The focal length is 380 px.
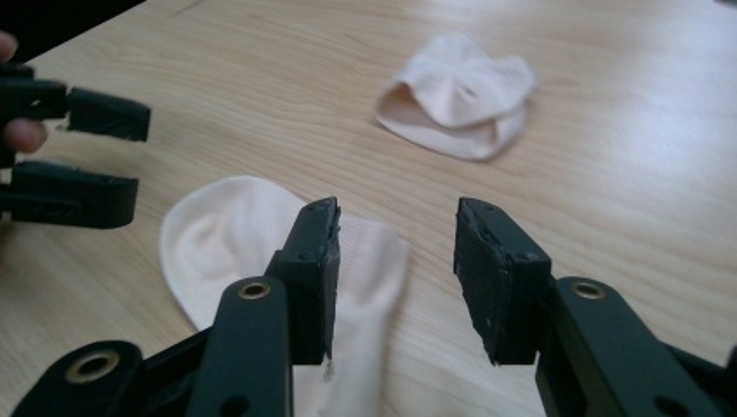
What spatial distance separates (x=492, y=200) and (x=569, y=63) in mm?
140

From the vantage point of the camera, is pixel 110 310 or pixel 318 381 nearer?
pixel 318 381

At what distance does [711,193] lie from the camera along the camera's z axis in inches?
7.09

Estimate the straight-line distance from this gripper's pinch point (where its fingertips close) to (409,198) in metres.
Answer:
0.090

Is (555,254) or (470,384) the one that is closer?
(470,384)

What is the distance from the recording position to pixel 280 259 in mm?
73

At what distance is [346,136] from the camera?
0.785 ft

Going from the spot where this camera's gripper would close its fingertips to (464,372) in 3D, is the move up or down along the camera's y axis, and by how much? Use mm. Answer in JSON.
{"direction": "down", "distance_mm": 56}

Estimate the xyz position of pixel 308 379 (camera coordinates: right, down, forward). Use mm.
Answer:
(-23, 66, 144)

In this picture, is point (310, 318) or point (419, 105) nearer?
point (310, 318)

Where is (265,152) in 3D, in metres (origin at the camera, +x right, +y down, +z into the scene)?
(-0.065, -0.035, 0.239)

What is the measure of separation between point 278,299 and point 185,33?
0.389 m

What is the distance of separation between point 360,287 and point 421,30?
0.795ft

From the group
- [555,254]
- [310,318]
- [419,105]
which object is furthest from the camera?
[419,105]

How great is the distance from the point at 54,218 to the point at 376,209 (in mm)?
137

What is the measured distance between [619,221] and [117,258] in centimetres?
25.2

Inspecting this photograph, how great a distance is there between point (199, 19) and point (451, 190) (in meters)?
0.338

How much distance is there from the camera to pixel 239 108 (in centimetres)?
27.3

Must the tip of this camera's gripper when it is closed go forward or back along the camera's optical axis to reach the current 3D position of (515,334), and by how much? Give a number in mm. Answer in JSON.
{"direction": "back", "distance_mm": 36}

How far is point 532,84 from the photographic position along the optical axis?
218 millimetres

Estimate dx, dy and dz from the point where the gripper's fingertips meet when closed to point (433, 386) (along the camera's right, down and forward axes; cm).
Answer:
(1.6, 6.0, 2.8)

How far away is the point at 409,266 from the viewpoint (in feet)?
0.573

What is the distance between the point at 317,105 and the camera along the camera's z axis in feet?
0.866

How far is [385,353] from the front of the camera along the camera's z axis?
0.492 feet

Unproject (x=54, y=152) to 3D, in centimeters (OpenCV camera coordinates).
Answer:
(-22.2, -4.0, 26.6)

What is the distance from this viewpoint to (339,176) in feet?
0.712

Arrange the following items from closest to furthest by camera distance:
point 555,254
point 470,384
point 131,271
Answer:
1. point 470,384
2. point 555,254
3. point 131,271
